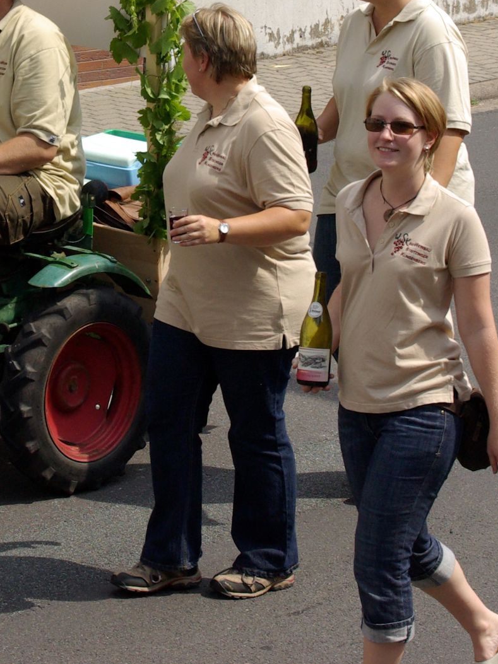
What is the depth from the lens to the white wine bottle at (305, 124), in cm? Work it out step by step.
Edge pixels: (302, 86), (316, 170)
Real size across the line of sight ≈ 26.8 cm
Size in pixels = √((316 − 302)² + (170 − 86)²) = 85 px
Focal length ≈ 2590 px
Depth = focal length × real size ÷ size in pixels = 2590 × 26.8 ÷ 85 = 816.6 cm
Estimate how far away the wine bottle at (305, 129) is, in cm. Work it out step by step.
Edge pixels: (302, 88), (316, 170)
Real size across the line of sight ≈ 26.5 cm
Size in pixels = √((316 − 302)² + (170 − 88)²) = 83 px
Depth = focal length × real size ÷ size in pixels = 2590 × 26.5 ÷ 83 = 826.9 cm
